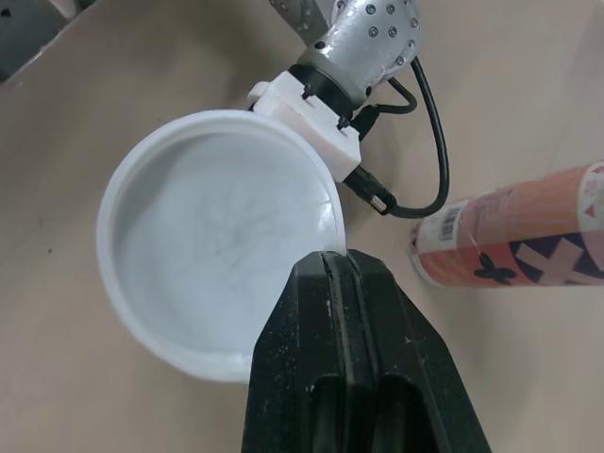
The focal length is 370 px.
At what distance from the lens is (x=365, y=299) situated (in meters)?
0.068

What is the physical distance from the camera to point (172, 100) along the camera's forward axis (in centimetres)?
23.2

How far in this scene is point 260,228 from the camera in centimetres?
10.8

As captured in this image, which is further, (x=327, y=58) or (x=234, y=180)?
(x=327, y=58)

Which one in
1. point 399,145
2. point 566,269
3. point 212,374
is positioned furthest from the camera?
point 399,145

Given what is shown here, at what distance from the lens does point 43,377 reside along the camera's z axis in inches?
7.56

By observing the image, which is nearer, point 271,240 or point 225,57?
point 271,240

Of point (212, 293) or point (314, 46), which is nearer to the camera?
point (212, 293)

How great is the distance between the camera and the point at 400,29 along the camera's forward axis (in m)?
0.207

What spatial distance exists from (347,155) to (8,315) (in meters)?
0.194

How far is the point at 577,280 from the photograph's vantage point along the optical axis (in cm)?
19.0

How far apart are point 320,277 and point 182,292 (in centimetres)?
4.5

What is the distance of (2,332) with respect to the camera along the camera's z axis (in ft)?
0.615

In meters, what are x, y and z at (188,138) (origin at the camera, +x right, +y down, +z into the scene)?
(-0.030, -0.023, 0.096)

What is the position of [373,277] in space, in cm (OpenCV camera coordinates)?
(1.4, 1.0, 7.3)

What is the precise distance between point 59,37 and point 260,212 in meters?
0.198

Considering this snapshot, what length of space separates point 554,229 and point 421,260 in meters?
0.110

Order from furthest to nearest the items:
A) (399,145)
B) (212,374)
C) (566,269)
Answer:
(399,145), (566,269), (212,374)

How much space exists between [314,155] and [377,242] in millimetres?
187

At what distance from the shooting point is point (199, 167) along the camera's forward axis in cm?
10.2

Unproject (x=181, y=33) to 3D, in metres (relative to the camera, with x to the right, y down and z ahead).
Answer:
(-0.080, -0.126, 0.239)

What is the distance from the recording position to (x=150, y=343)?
0.090 m

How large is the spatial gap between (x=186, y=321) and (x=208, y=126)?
0.171ft
